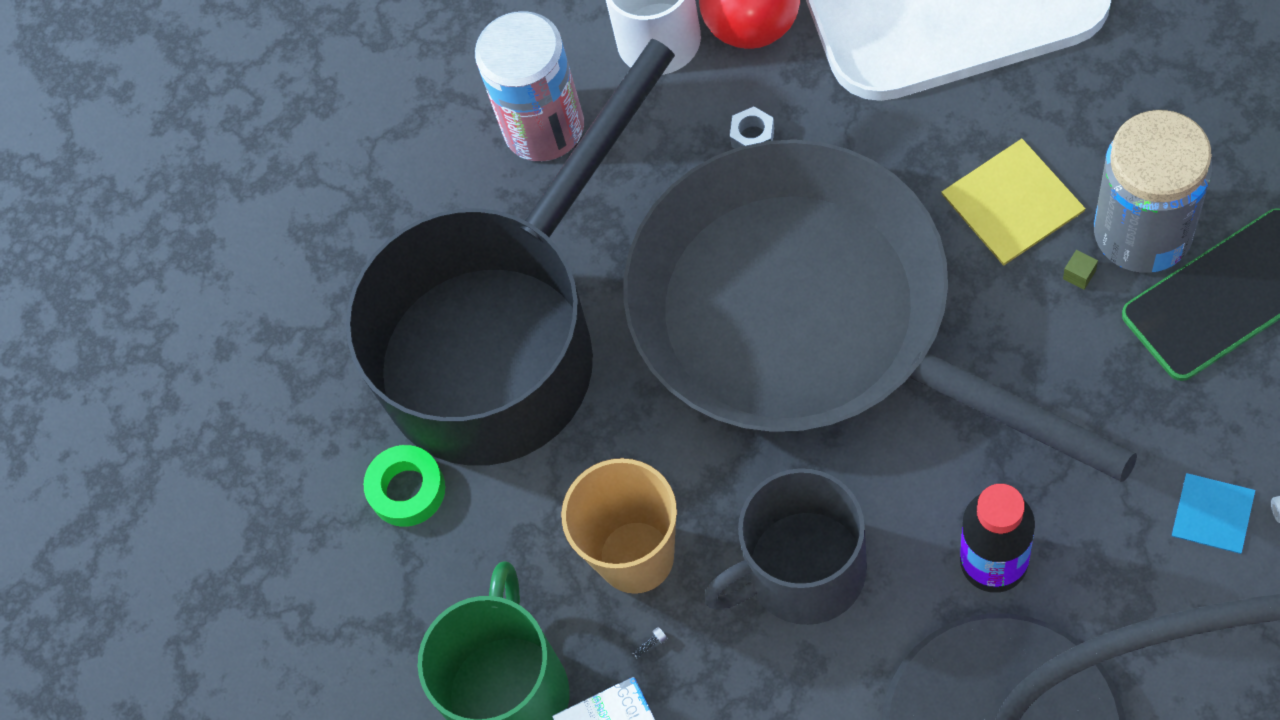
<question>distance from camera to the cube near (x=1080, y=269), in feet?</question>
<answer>4.9 feet.</answer>
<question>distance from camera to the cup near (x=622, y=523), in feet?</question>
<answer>4.8 feet.</answer>
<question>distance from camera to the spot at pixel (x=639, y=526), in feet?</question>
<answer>4.8 feet.</answer>
